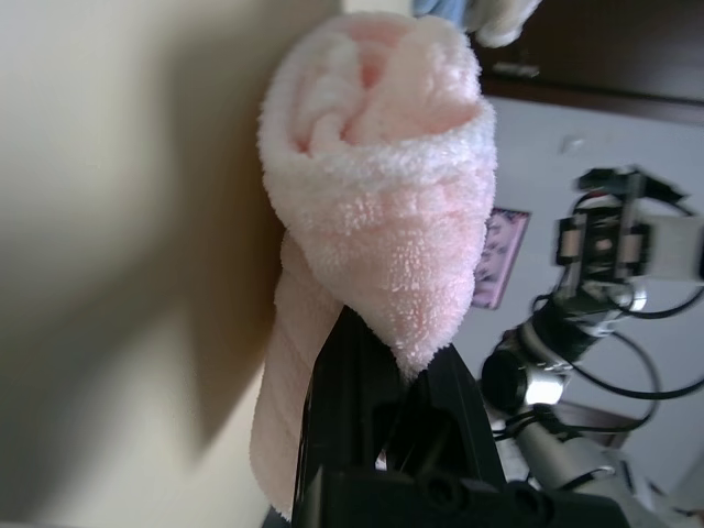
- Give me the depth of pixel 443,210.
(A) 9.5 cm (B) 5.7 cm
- (A)
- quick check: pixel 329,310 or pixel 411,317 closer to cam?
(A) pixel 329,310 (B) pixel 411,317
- (B)
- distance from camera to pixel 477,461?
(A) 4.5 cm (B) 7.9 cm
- (B)
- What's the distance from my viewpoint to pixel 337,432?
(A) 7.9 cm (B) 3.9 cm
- (A)
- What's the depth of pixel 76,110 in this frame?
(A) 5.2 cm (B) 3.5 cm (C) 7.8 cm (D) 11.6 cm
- (C)
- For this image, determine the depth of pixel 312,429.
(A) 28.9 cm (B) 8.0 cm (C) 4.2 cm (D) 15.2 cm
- (B)
